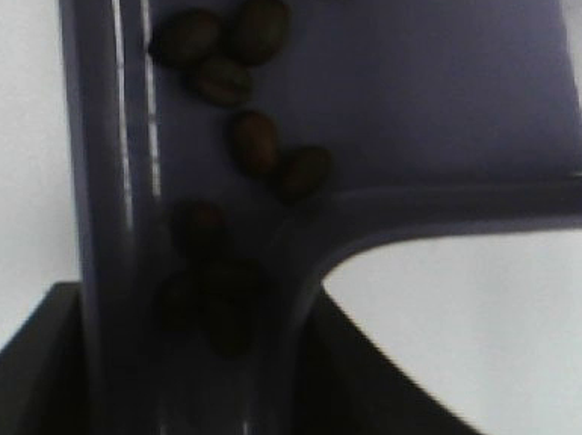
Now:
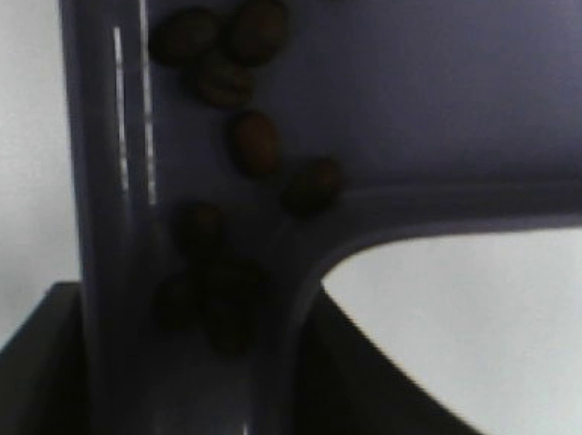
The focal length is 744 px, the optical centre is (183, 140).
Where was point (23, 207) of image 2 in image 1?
hidden
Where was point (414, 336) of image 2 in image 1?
[549, 307]
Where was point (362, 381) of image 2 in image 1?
on the gripper
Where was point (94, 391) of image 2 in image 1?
on the gripper
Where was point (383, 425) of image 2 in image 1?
on the gripper
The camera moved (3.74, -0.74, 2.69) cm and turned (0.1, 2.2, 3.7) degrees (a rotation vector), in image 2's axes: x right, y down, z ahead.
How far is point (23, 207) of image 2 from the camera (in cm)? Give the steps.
Same point in image 1: hidden, so can't triangulate
Estimated depth ~ 16.5 cm
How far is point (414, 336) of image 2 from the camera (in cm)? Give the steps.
Same point in image 1: (549, 307)
Lens distortion: small
Corrected for the turn = (549, 307) rotated by (-0.1, -2.2, -3.7) degrees = (524, 283)
Parallax in x = 524 - 414 = 110 px
Pixels from centre = 524 - 183 = 341 px
Depth = (focal length * move right - pixels from centre * move ahead) / parallax = (744 * 3.74 - 341 * 2.69) / 110 = (2782.56 - 917.29) / 110 = 1865.27 / 110 = 17.0 cm
